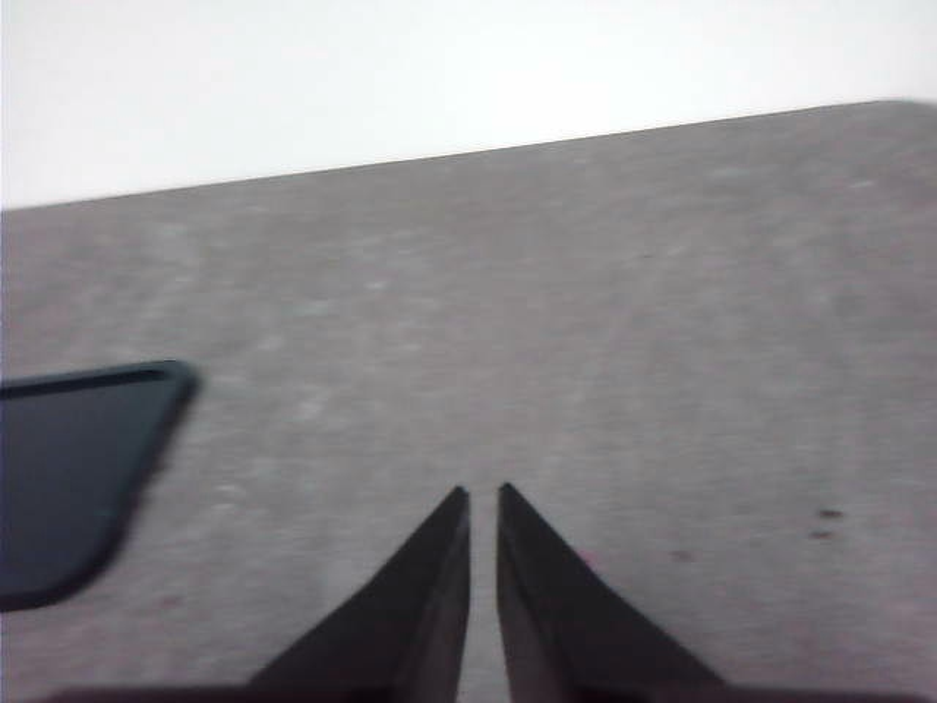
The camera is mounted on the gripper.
<question>What's the approach distance from the fingertips to the black tray at (73,469)? No need to be exact.</question>
<answer>18 cm</answer>
<question>Would the gripper have to move left or right to meet the black tray at (73,469)?</question>
<answer>left</answer>
